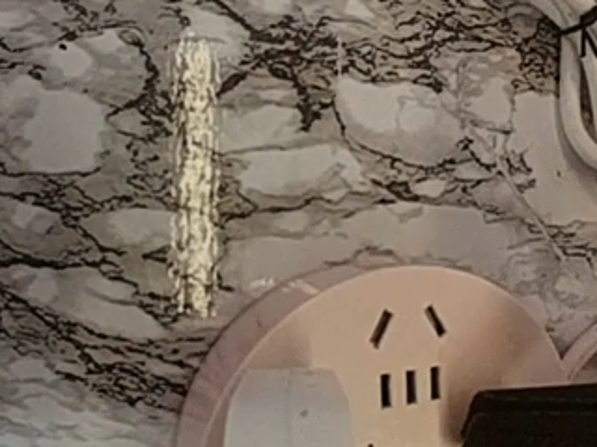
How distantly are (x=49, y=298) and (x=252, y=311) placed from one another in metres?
0.049

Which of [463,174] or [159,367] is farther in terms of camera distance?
[463,174]

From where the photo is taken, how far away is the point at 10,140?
0.140 meters

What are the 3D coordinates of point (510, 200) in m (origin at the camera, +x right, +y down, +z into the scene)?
(0.063, -0.007, 0.182)

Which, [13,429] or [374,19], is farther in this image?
[374,19]

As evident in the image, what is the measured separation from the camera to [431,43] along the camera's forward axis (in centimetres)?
17.7

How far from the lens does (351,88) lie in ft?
0.551

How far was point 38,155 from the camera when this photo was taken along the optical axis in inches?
5.60

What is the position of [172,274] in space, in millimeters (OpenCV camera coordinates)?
(-31, 12, 151)

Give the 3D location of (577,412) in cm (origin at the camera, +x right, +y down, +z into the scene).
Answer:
(5.8, 3.9, 11.7)

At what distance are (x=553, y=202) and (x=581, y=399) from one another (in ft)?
0.276

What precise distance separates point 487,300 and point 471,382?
0.020 meters

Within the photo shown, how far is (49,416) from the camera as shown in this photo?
5.49 inches

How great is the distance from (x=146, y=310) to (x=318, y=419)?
7.7cm

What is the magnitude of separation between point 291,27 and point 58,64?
62 millimetres

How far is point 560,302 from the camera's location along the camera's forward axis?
0.611 ft

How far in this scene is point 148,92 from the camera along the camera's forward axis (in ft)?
0.496

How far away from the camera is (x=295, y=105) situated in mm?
163

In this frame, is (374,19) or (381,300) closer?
(381,300)

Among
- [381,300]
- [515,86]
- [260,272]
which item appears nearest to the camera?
[381,300]

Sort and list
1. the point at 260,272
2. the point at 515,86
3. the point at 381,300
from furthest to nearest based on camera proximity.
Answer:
the point at 515,86
the point at 260,272
the point at 381,300

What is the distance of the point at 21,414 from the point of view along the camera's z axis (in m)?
0.138

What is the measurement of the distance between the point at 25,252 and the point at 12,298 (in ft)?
0.038
